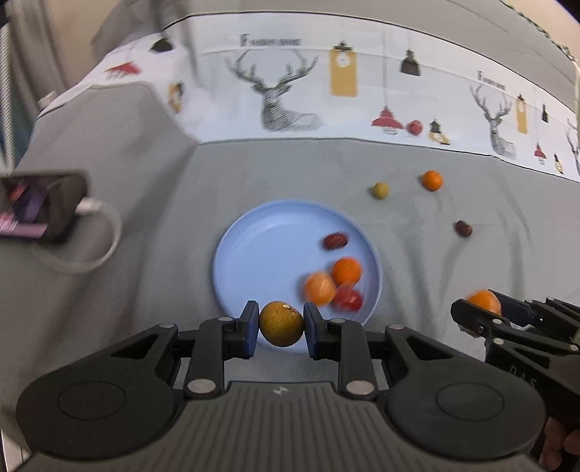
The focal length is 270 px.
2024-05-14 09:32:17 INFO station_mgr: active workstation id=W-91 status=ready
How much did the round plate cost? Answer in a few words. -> Can't tell from the photo.
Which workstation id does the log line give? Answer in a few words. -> Workstation W-91
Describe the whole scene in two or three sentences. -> A black two-fingered gripper holds a small golden-brown round item above a grey cloth, where a pale plate holds several small red, brown and orange items. More small round items lie loose on the cloth, and another black gripper on the right holds an orange one. A white strip along the back is decorated with deer, lanterns and hanging ornaments.
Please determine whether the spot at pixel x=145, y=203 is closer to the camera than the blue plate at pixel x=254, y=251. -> yes
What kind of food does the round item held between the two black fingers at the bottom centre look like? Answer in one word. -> Fruit
